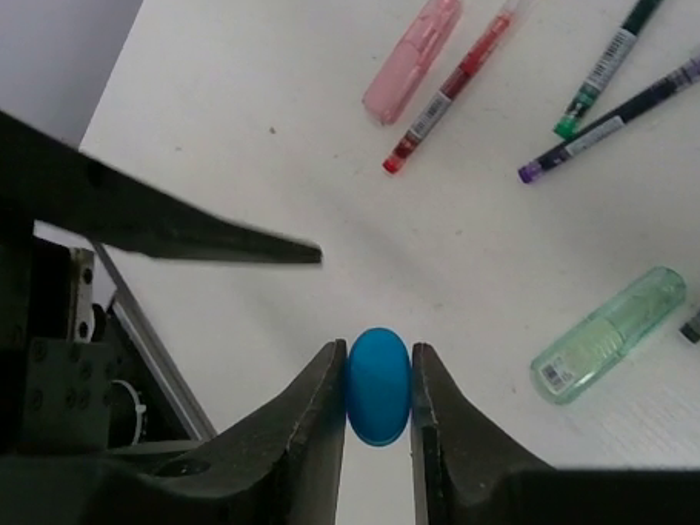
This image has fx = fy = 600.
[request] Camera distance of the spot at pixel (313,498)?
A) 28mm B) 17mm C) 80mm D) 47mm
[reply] C)
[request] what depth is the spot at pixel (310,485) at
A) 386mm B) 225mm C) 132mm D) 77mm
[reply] D)
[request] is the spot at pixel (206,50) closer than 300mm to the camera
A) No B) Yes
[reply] A)
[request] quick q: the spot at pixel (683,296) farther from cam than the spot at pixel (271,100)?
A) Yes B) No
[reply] B)
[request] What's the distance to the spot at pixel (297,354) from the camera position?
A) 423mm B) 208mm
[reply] A)
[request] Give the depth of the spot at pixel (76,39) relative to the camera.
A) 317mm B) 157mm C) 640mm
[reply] C)
